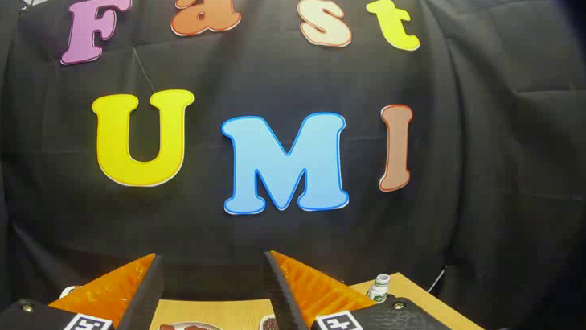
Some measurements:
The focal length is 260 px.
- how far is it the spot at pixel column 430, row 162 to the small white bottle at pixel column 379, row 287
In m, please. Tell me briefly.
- About 0.52 metres.
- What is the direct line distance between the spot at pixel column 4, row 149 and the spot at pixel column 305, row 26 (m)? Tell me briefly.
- ~1.09 metres
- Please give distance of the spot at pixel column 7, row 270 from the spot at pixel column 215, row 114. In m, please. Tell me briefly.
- Around 0.95 metres, point to point.
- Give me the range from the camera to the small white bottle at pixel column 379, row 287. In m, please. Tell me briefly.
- 0.58 metres from the camera.
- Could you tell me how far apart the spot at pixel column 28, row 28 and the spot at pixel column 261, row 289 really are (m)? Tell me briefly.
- Around 1.33 metres.
